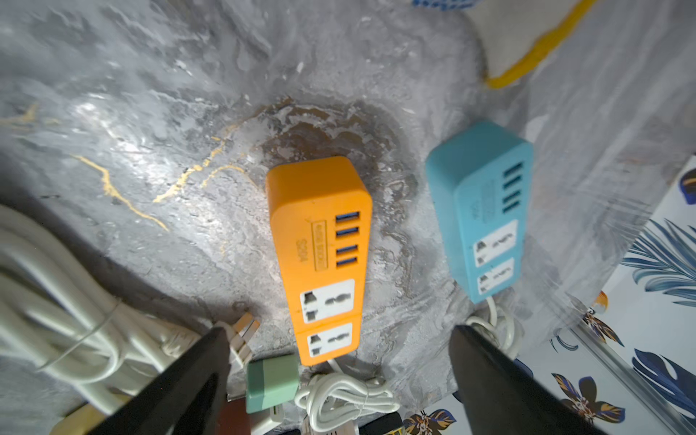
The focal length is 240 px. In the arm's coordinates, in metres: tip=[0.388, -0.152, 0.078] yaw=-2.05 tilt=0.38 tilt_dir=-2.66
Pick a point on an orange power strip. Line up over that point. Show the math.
Orange power strip: at (320, 256)
Spot straight below the gripper: (318, 258)
Gap right in the picture ≈ 0.002 m
Gap up in the picture ≈ 0.001 m
Picture right, in the arm's axes = (cos(yaw), sin(yaw)) = (cos(-2.05), sin(-2.05)) = (-0.461, -0.887)
Picture up, in the arm's axes = (-sin(yaw), cos(yaw)) = (0.887, -0.461)
Move = gap right × picture right + gap up × picture up = 0.002 × (-0.461, -0.887) + 0.001 × (0.887, -0.461) = (0.000, -0.002) m
Target = tip + move = (0.388, -0.152) + (0.000, -0.002) = (0.388, -0.154) m
Length of the move = √(0.000² + (-0.002)²) = 0.002 m
Lined up to begin with (within 0.02 m)? 0.002 < 0.02, so yes
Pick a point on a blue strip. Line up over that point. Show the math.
Blue strip: at (485, 211)
Spot straight below the gripper: (318, 258)
Gap right in the picture ≈ 0.106 m
Gap up in the picture ≈ 0.002 m
Picture right, in the arm's axes = (cos(yaw), sin(yaw)) = (cos(-2.05), sin(-2.05)) = (-0.461, -0.887)
Picture up, in the arm's axes = (-sin(yaw), cos(yaw)) = (0.887, -0.461)
Move = gap right × picture right + gap up × picture up = 0.106 × (-0.461, -0.887) + 0.002 × (0.887, -0.461) = (-0.047, -0.095) m
Target = tip + move = (0.388, -0.152) + (-0.047, -0.095) = (0.341, -0.247) m
Length of the move = √((-0.047)² + (-0.095)²) = 0.106 m
Lined up to begin with (within 0.02 m)? 0.106 ≥ 0.02, so no
